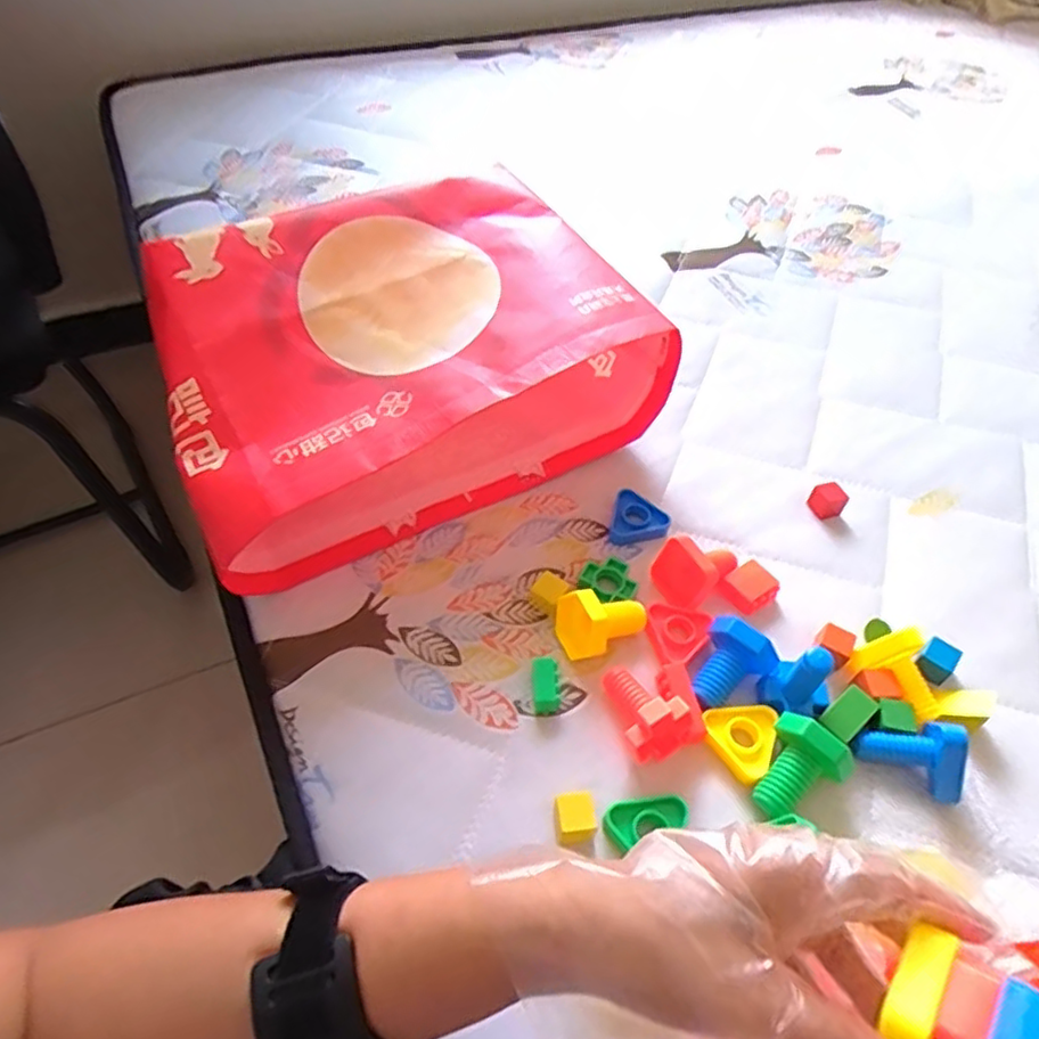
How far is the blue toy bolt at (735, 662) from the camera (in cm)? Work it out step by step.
Endpoints: (693, 689), (767, 638)
True span ≈ 5.8 cm
Apparent span = sqrt((767 - 693)^2 + (689 - 638)^2) = 90 px
Focal length ≈ 710 px
Distance = focal length * true span / apparent span = 710 * 5.8 / 90 = 45.8 cm
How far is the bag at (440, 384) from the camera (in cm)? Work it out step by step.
Endpoints: (173, 446), (679, 332)
True span ≈ 40.4 cm
Apparent span = sqrt((679 - 173)^2 + (446 - 332)^2) = 519 px
Distance = focal length * true span / apparent span = 710 * 40.4 / 519 = 55.3 cm
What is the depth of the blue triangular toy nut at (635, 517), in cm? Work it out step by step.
Endpoints: (610, 520), (670, 521)
True span ≈ 4.6 cm
Apparent span = sqrt((670 - 610)^2 + (521 - 520)^2) = 60 px
Distance = focal length * true span / apparent span = 710 * 4.6 / 60 = 54.4 cm
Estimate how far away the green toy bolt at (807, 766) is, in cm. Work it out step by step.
Endpoints: (813, 718), (776, 821)
True span ≈ 6.3 cm
Apparent span = sqrt((813 - 776)^2 + (821 - 718)^2) = 109 px
Distance = focal length * true span / apparent span = 710 * 6.3 / 109 = 41.0 cm
